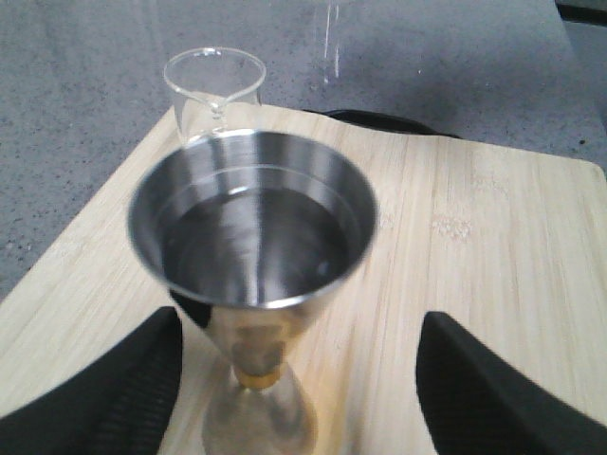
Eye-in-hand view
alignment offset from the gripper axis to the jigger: 12 millimeters to the left, then 30 millimeters up
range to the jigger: 109 millimeters
